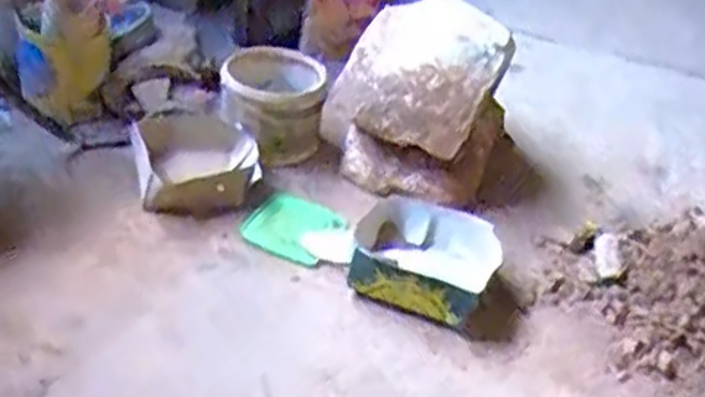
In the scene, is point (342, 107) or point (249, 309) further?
point (342, 107)

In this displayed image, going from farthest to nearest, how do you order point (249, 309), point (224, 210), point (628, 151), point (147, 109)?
point (628, 151), point (147, 109), point (224, 210), point (249, 309)

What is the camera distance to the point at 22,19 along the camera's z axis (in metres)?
1.299

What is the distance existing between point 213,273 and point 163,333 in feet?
0.474

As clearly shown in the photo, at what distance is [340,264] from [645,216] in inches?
22.04

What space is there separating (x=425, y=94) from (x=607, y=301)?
1.346 feet

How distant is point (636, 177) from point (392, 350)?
72.6 cm

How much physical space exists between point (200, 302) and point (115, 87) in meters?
0.544

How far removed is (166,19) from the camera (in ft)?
5.132

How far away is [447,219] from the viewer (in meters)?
1.259

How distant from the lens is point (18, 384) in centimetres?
95.5

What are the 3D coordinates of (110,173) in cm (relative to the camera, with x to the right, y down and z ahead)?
(-40.3, -4.2, 141.0)

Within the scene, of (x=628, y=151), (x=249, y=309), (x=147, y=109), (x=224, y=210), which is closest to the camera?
(x=249, y=309)

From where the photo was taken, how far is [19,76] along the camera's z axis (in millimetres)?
1308

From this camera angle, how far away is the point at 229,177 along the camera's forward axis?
127.9 cm

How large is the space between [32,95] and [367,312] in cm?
64.5

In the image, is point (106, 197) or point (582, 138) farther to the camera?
point (582, 138)

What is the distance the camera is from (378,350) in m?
1.103

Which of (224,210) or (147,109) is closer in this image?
(224,210)

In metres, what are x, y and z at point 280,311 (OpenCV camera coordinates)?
(-0.097, 0.153, 1.145)

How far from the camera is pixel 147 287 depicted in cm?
110.2

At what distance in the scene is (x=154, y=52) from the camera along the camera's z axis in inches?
59.87

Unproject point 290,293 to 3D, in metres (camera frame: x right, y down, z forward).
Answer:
(-0.085, 0.131, 1.165)
